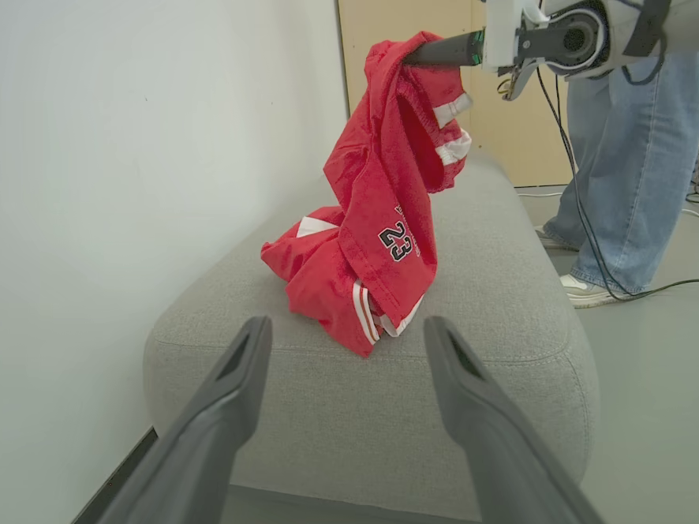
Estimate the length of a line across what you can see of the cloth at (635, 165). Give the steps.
Real span ≈ 28.3 cm
Edges: (575, 154), (690, 176)
Apparent span = √((690 − 575)² + (176 − 154)²) = 117 px
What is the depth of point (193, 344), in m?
0.49
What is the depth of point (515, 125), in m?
2.14
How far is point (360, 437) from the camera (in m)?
0.44
